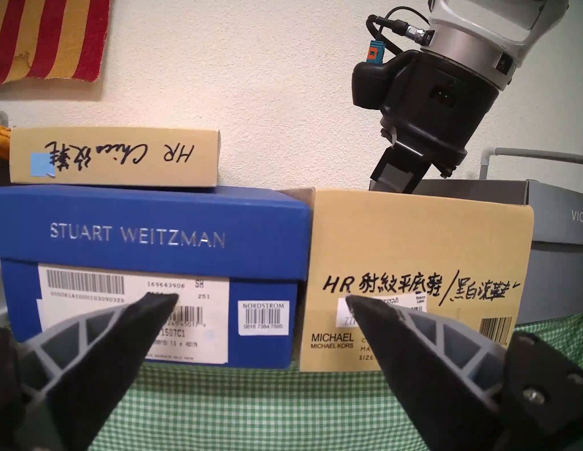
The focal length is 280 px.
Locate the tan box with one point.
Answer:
[412,253]

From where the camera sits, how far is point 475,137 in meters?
0.530

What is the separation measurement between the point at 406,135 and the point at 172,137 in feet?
0.579

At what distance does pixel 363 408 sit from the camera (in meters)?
0.209

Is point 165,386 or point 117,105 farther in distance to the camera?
point 117,105

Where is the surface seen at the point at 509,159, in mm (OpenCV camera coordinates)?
(465, -139, 556)

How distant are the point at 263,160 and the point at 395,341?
41.9 centimetres

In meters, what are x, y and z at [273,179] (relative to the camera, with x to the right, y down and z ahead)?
(-0.030, -0.080, 0.481)

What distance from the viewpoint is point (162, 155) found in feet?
0.579

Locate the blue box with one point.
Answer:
(144,237)

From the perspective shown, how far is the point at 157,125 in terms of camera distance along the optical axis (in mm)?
428

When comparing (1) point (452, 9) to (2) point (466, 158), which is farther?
(2) point (466, 158)

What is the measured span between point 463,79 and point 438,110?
0.028 metres

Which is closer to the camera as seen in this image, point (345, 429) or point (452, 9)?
point (452, 9)

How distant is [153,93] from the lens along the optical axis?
1.369ft

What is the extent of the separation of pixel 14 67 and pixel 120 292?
0.553 m

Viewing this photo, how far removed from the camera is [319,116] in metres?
0.471

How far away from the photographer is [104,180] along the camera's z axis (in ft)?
0.541

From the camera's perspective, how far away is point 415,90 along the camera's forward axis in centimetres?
20.9
